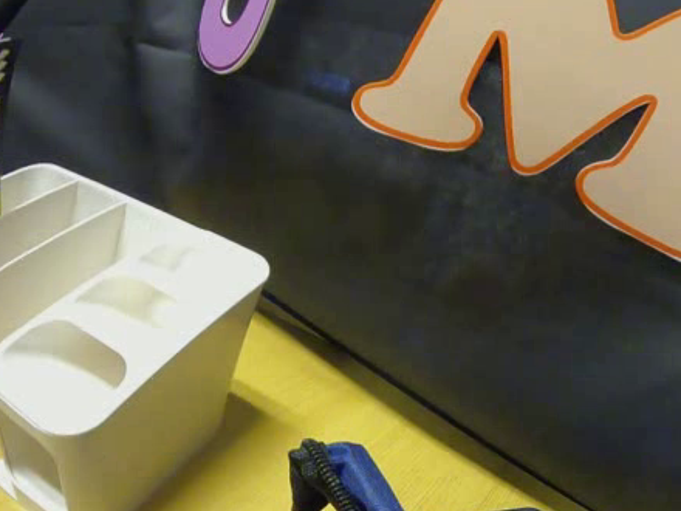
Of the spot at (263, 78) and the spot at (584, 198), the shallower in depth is the spot at (584, 198).
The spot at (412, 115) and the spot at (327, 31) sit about 0.145 meters from each other.
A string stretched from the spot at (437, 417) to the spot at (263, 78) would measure 0.523 meters.
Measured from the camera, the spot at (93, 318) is 0.331 meters away.
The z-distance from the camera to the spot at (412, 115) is 0.453 meters.
